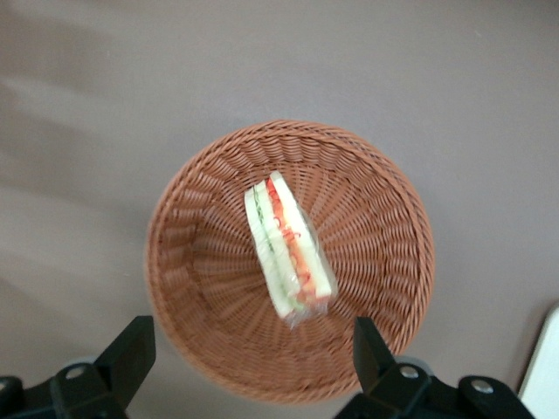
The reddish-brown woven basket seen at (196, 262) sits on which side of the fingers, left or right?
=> Left.
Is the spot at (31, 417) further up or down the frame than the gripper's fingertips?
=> Down.
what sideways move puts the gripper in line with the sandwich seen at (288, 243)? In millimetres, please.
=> Right: 19 mm.
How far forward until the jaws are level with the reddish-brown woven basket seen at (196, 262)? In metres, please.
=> Approximately 0.220 m.
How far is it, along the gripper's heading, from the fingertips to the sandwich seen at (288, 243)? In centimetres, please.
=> Approximately 13.3 cm.
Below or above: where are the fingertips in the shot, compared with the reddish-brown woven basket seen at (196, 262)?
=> Below.
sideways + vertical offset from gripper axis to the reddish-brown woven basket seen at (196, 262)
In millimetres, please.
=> Left: 85 mm, then down: 40 mm.
